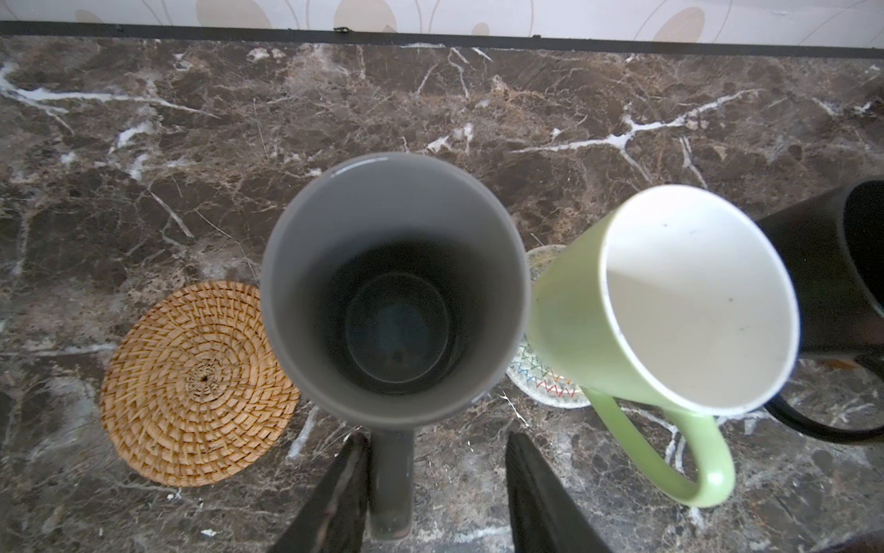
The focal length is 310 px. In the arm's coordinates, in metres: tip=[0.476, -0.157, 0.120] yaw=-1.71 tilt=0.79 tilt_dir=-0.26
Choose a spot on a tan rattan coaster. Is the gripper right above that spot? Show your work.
Tan rattan coaster: at (200, 394)
Going straight down, the gripper lands at: (414, 420)
Offset right in the picture ≈ -0.123 m
Offset up in the picture ≈ 0.015 m
Picture right, in the arm's axes = (cos(yaw), sin(yaw)) = (cos(-1.71), sin(-1.71)) = (-0.139, -0.990)
Picture up, in the arm's axes = (-sin(yaw), cos(yaw)) = (0.990, -0.139)
Move = offset right × picture right + offset up × picture up = -0.123 × (-0.139, -0.990) + 0.015 × (0.990, -0.139) = (0.032, 0.120) m
New position = tip + move = (0.476, -0.157) + (0.032, 0.120) = (0.508, -0.037) m
Distance to move = √(0.032² + 0.120²) = 0.124 m
Lined up (within 0.02 m)? 0.124 ≥ 0.02, so no
